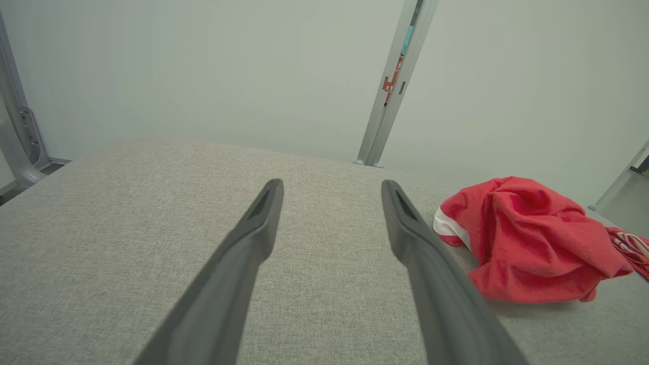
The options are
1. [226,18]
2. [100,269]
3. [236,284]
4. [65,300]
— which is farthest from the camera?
[226,18]

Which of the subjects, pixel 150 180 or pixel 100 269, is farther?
pixel 150 180

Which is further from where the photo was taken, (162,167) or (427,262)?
(162,167)

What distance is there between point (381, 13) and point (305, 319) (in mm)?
674

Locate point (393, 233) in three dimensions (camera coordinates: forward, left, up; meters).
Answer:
(0.086, -0.024, -0.021)

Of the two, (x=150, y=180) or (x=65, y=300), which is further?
(x=150, y=180)

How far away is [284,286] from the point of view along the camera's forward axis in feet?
0.72

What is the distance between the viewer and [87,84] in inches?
25.46

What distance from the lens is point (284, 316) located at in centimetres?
19.7

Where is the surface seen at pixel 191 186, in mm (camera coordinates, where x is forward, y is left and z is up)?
(310, 168, -16)

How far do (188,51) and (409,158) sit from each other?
0.71 meters

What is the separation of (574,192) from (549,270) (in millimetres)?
1055

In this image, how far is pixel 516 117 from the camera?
29.80 inches

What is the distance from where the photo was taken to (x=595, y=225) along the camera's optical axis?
0.22 m

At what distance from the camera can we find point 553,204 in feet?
0.74

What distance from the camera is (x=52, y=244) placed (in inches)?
8.22

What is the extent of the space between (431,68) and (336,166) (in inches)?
17.60

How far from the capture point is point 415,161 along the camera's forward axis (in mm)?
820

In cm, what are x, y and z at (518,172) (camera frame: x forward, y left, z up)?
(85.4, -68.3, 0.4)

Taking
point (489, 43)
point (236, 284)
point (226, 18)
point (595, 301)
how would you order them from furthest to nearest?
point (489, 43) > point (226, 18) > point (595, 301) > point (236, 284)

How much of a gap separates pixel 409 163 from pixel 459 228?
54.3 centimetres

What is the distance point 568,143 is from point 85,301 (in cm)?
120.6

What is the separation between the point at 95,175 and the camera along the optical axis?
303 mm
